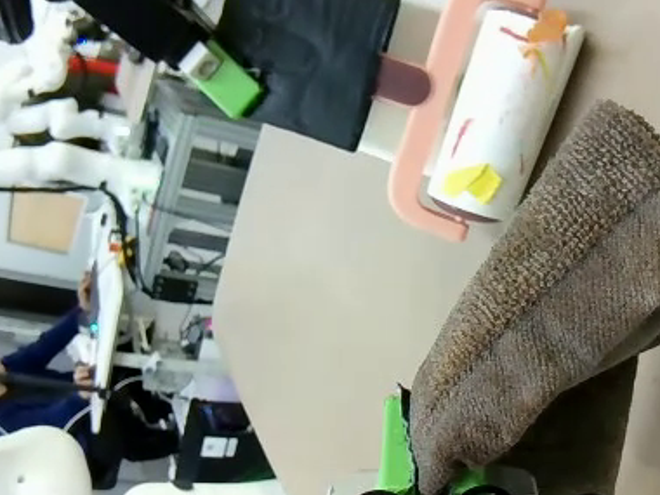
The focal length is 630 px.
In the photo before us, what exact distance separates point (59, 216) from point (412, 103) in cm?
261.8

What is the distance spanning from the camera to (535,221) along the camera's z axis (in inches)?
4.32

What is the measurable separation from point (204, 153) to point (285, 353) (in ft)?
5.038

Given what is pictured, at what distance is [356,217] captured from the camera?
0.504 m

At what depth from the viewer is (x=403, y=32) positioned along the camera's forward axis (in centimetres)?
33.7

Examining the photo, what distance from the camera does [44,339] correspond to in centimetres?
272.1

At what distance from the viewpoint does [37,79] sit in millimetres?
1936

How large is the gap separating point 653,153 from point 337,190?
0.448m

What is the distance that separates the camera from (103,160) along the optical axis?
76.84 inches

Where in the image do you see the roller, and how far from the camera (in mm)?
[499,110], 296 mm

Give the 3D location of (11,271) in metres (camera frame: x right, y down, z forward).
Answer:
(-2.733, 0.206, 4.976)

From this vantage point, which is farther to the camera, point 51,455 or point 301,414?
point 51,455

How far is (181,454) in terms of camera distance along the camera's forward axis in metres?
2.141

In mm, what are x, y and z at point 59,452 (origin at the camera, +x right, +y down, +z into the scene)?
(-327, 241, 689)

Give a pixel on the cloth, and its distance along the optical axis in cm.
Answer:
(579, 268), 10.5 cm

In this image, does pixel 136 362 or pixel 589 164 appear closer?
pixel 589 164

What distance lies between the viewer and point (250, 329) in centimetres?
67.7

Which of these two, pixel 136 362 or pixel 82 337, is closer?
pixel 136 362

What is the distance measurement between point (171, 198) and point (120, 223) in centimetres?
33.3
